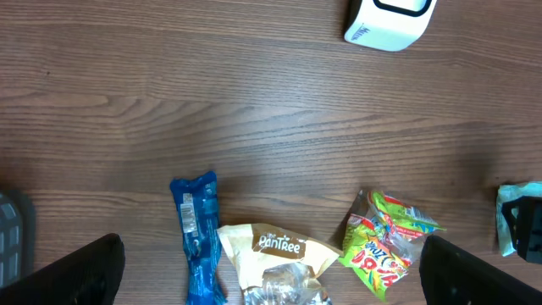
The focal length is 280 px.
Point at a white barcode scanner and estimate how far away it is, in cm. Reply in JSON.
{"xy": [388, 22], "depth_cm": 32.8}
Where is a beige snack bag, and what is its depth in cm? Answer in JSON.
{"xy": [279, 258], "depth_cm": 34.5}
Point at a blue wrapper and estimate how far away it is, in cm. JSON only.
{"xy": [195, 191], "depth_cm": 34.8}
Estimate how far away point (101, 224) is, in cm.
35.9
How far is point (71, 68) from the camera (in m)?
0.342
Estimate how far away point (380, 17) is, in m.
0.325
